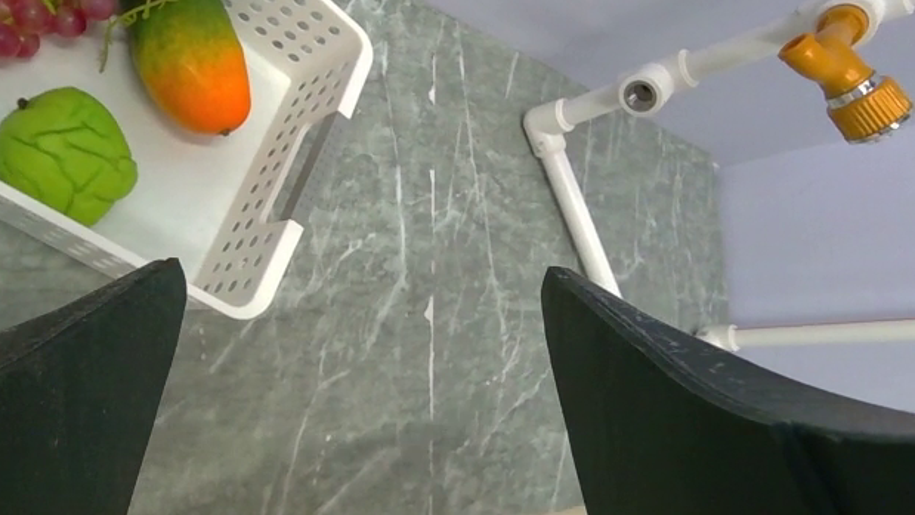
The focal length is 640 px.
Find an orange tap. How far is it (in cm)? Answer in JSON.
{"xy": [849, 79], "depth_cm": 37.3}
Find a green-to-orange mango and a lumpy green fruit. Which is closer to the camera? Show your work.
Green-to-orange mango: pixel (192, 58), depth ≈ 36.5 cm
Lumpy green fruit: pixel (62, 154), depth ≈ 30.2 cm
Depths: 30.2 < 36.5
Closer: lumpy green fruit
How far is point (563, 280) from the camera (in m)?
0.133
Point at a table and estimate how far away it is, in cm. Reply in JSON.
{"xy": [458, 213], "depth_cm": 57.5}
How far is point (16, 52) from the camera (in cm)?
34.2
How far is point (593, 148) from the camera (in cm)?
75.0
